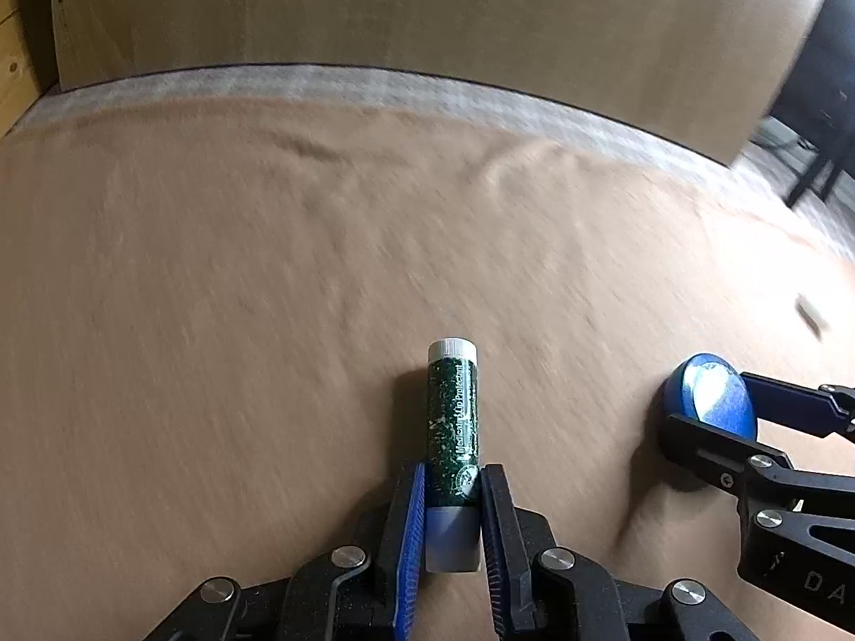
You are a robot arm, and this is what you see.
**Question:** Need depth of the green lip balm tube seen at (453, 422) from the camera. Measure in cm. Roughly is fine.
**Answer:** approx. 12 cm

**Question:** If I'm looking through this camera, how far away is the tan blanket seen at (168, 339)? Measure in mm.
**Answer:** approx. 129 mm

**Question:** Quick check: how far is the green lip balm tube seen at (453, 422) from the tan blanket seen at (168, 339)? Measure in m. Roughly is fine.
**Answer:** approx. 0.10 m

